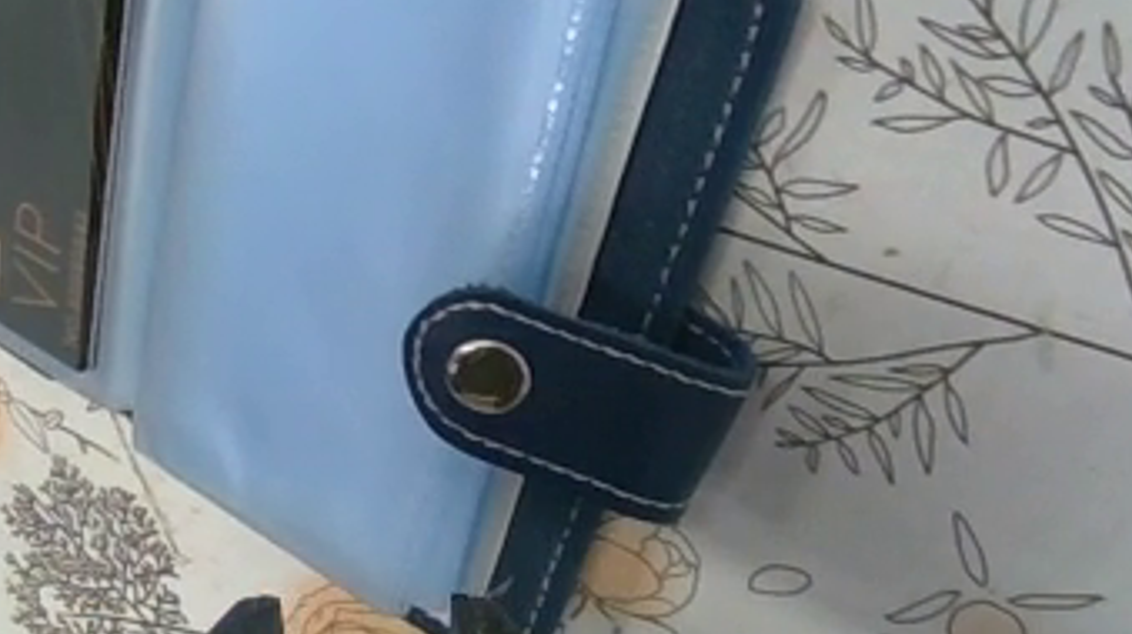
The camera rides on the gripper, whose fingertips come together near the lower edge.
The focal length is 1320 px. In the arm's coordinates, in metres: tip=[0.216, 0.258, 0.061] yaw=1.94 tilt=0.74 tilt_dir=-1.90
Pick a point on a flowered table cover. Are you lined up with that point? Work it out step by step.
Flowered table cover: at (1053, 558)
Where the gripper would land if it went straight down: (516, 515)
Error right in the picture ≈ 0.063 m
Error up in the picture ≈ 0.007 m (measured parallel to the ground, though from here the point appears below the landing spot)
Picture right, in the arm's axes = (cos(yaw), sin(yaw)) = (cos(1.94), sin(1.94)) = (-0.361, 0.933)
Picture up, in the arm's axes = (-sin(yaw), cos(yaw)) = (-0.933, -0.361)
Move = error right × picture right + error up × picture up = 0.063 × (-0.361, 0.933) + 0.007 × (-0.933, -0.361) = (-0.029, 0.056) m
Goal = tip + move = (0.216, 0.258) + (-0.029, 0.056) = (0.187, 0.314) m
Length of the move = √((-0.029)² + 0.056²) = 0.063 m
Lined up (within 0.02 m)? 0.063 ≥ 0.02, so no
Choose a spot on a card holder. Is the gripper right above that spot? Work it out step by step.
Card holder: at (435, 88)
Where the gripper would land if it went straight down: (516, 515)
Error right in the picture ≈ -0.013 m
Error up in the picture ≈ 0.054 m
Picture right, in the arm's axes = (cos(yaw), sin(yaw)) = (cos(1.94), sin(1.94)) = (-0.361, 0.933)
Picture up, in the arm's axes = (-sin(yaw), cos(yaw)) = (-0.933, -0.361)
Move = error right × picture right + error up × picture up = -0.013 × (-0.361, 0.933) + 0.054 × (-0.933, -0.361) = (-0.046, -0.032) m
Goal = tip + move = (0.216, 0.258) + (-0.046, -0.032) = (0.170, 0.226) m
Length of the move = √((-0.046)² + (-0.032)²) = 0.056 m
Lined up (within 0.02 m)? 0.056 ≥ 0.02, so no
